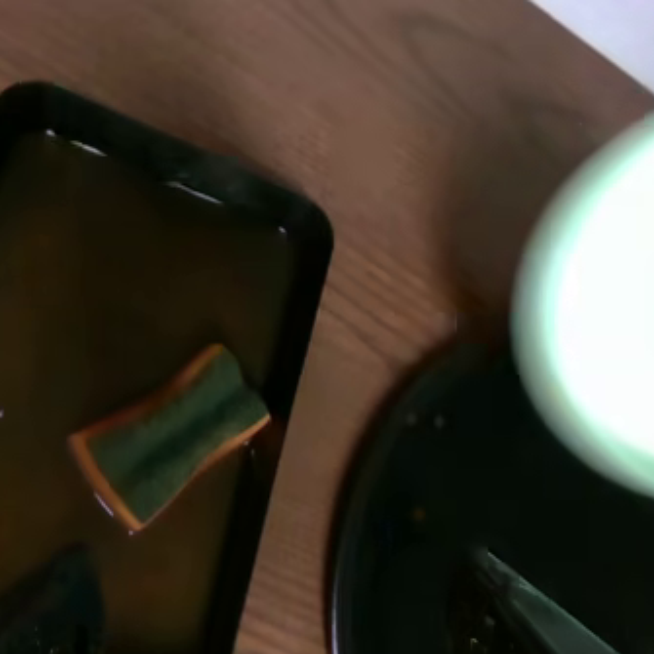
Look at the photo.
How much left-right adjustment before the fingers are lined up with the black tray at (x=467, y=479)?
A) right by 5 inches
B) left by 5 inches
A) right by 5 inches
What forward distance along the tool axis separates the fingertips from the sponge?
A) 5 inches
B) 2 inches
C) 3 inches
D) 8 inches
D) 8 inches
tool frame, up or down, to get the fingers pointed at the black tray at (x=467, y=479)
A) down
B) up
A) down
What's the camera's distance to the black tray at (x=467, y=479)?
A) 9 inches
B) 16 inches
B) 16 inches
